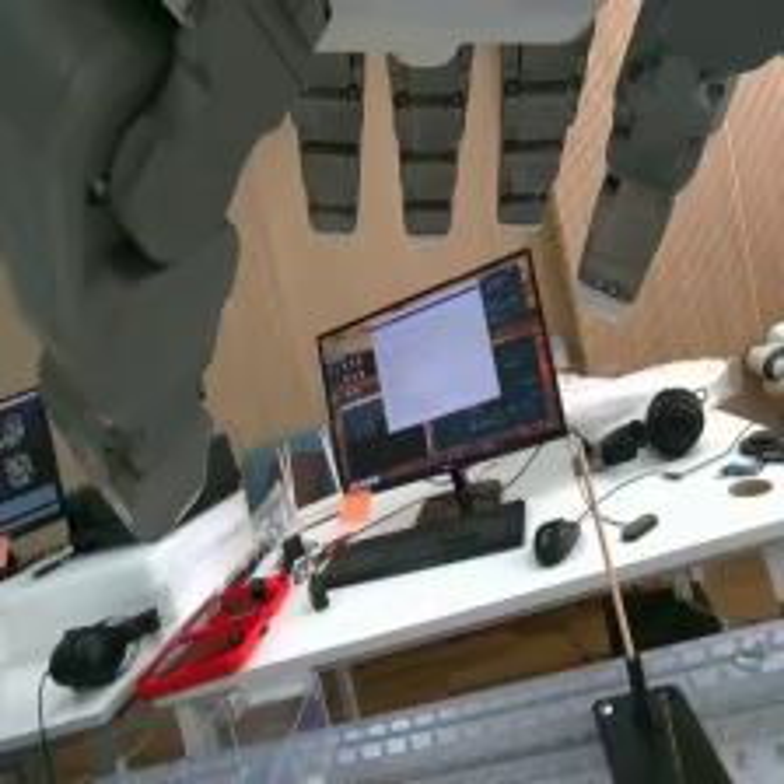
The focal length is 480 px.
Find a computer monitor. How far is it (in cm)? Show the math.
Pixel: (460, 372)
Edges: (331, 404), (546, 356)
Size in the image = sqrt((546 - 331)^2 + (404 - 356)^2) = 220 px
Physical size ≈ 51.8 cm
Distance from the camera = focal length * physical size / size in the image = 480 * 51.8 / 220 = 113.0 cm
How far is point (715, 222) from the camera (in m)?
2.371
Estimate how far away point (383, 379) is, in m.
1.158
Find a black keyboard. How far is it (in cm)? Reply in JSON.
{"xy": [428, 544], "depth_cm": 96.8}
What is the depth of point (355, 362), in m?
1.183
